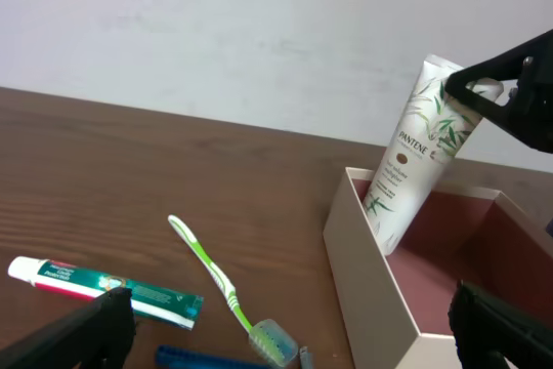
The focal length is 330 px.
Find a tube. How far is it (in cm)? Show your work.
Position in the image: (64, 278)
Edge pixels: (12, 262), (196, 313)
Span in the image = sqrt((196 - 12)^2 + (313 - 262)^2) = 191 px
True span: about 14.7 cm
Distance = focal length * true span / span in the image = 330 * 14.7 / 191 = 25.4 cm
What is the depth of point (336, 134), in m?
0.639
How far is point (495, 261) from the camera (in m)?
0.368
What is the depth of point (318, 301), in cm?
30.8
